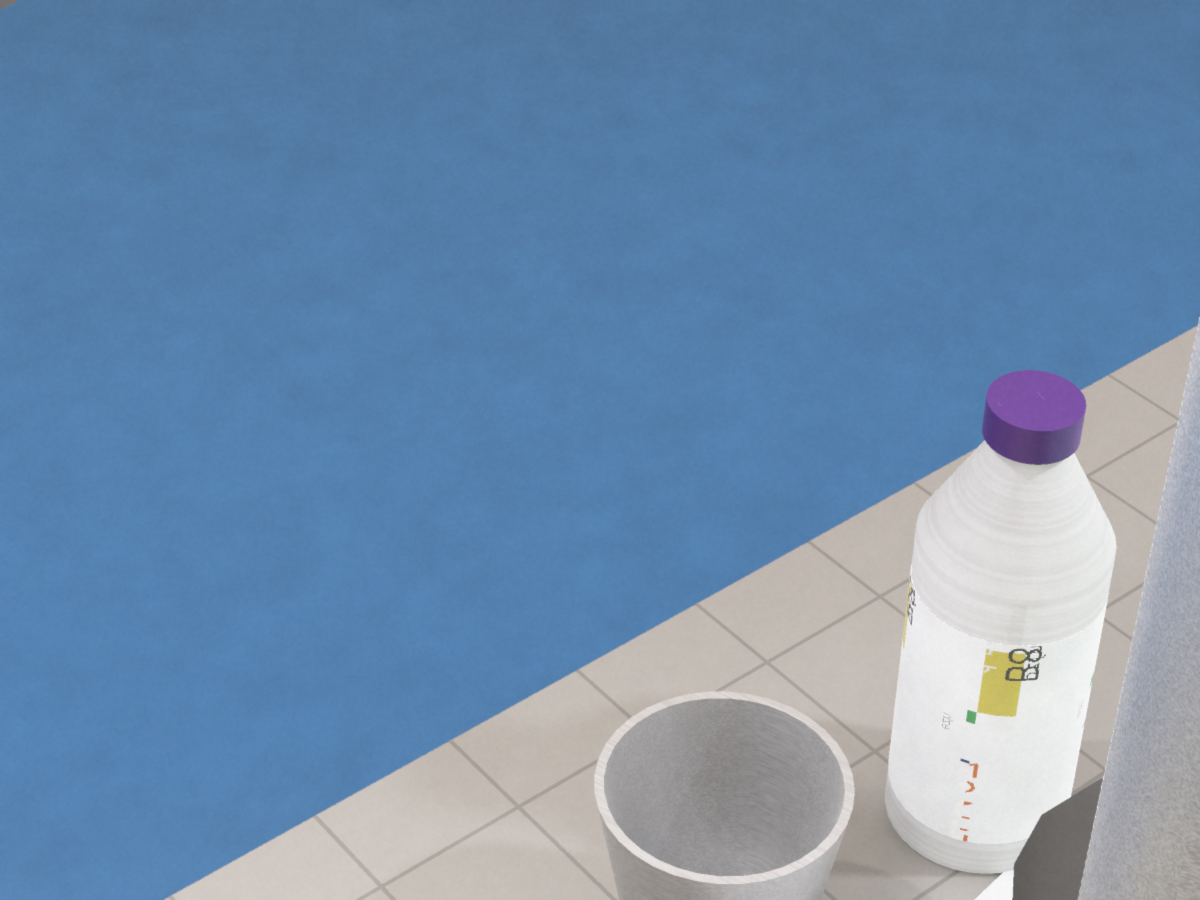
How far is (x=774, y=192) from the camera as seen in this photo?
89.70 inches

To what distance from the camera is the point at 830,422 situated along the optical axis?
6.598 feet

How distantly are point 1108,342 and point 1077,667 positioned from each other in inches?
53.87

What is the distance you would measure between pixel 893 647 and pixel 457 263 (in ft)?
4.33

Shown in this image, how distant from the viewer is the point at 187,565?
1.87 meters

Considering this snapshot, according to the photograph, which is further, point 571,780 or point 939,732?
point 571,780

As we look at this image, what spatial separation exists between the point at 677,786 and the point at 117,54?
1.83 meters

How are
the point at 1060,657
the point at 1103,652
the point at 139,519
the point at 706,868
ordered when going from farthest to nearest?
the point at 139,519 > the point at 1103,652 > the point at 706,868 > the point at 1060,657

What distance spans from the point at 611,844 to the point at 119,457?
1293 mm

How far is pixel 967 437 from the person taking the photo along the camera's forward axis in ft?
6.55

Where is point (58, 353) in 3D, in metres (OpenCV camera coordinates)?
(-0.464, -0.083, 2.079)

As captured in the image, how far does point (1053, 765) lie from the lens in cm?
79.7

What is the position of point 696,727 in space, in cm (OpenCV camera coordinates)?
(3.1, 9.0, 78.7)

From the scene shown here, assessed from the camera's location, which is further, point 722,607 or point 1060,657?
point 722,607

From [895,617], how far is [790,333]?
3.926 ft

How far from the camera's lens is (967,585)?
74.8 centimetres

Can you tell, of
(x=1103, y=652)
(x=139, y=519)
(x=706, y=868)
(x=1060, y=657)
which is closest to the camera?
(x=1060, y=657)

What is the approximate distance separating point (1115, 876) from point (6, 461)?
5.160 feet

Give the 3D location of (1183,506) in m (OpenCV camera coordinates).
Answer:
(0.109, 0.011, 0.453)

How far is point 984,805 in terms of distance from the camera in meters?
0.80

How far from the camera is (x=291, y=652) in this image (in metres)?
1.80

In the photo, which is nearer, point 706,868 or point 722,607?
point 706,868

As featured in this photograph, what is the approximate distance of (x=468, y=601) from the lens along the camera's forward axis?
1.84 meters
